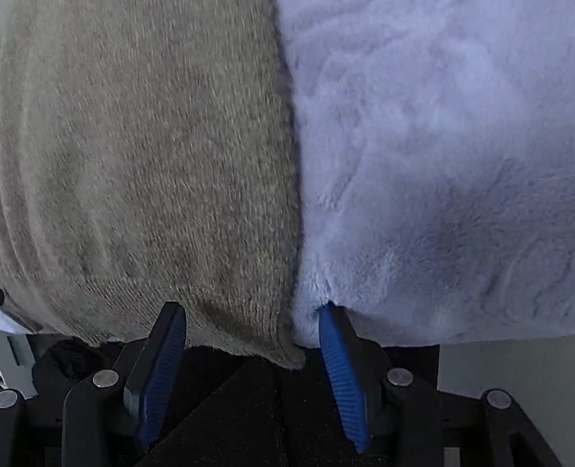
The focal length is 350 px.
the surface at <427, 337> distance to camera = 11.8 cm.
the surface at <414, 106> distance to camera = 8.0 cm.
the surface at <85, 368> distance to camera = 71.9 cm.
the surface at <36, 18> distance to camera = 13.5 cm.
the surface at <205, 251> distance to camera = 11.3 cm.
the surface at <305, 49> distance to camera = 8.5 cm.
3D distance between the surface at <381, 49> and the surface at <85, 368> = 90.8 cm.
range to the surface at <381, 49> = 7.8 cm.
